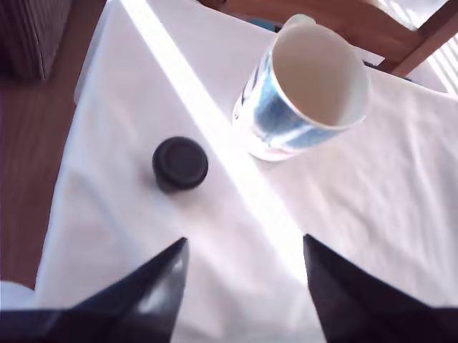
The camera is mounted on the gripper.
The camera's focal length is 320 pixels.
(1) Width across the grey coffee capsule, please.
Solution: About 3.7 centimeters.
(2) Which is closer to the camera if you compare the white tablecloth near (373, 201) and the grey coffee capsule?
Solution: the grey coffee capsule
(3) Let me know the depth of the blue coffee cup.
Solution: The blue coffee cup sits about 27.2 centimeters away.
